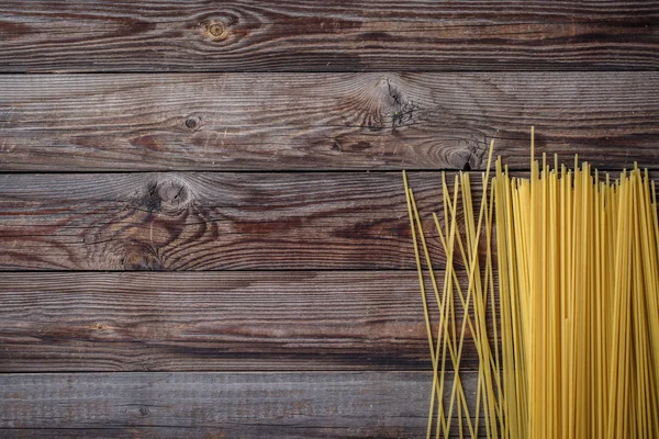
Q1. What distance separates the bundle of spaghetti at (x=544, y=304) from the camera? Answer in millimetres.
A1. 596 millimeters

